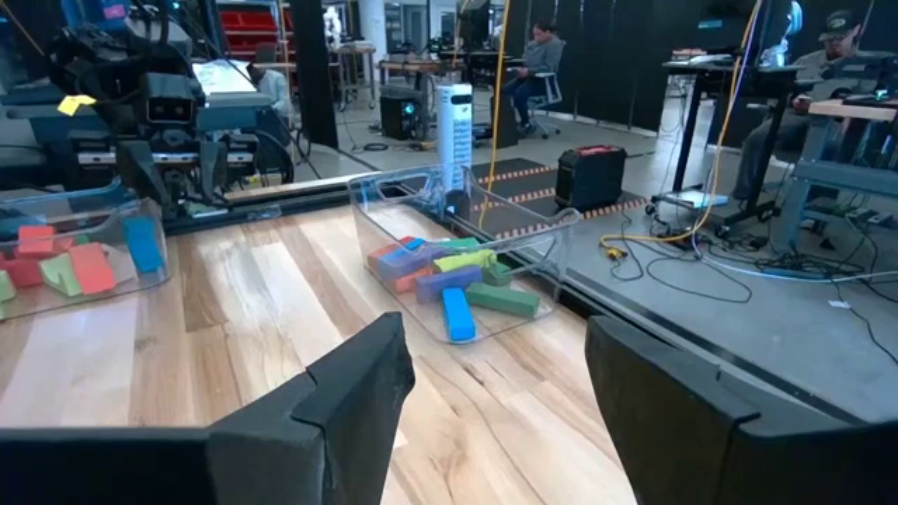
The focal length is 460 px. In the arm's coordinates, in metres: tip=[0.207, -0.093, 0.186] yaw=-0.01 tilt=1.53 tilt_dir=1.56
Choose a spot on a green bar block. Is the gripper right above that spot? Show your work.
Green bar block: pixel (500, 299)
Going straight down, the gripper lands: below the image
Offset right in the image ≈ 0.035 m
Offset up in the image ≈ 0.333 m
Image right, in the arm's axes = (cos(yaw), sin(yaw)) = (cos(-0.01), sin(-0.01)) = (1.000, -0.010)
Image up, in the arm's axes = (-sin(yaw), cos(yaw)) = (0.010, 1.000)
Move = offset right × image right + offset up × image up = 0.035 × (1.000, -0.010) + 0.333 × (0.010, 1.000) = (0.038, 0.333) m
Target = tip + move = (0.207, -0.093) + (0.038, 0.333) = (0.245, 0.240) m
Distance to move = √(0.038² + 0.333²) = 0.335 m
Lined up (within 0.02 m)? 0.335 ≥ 0.02, so no
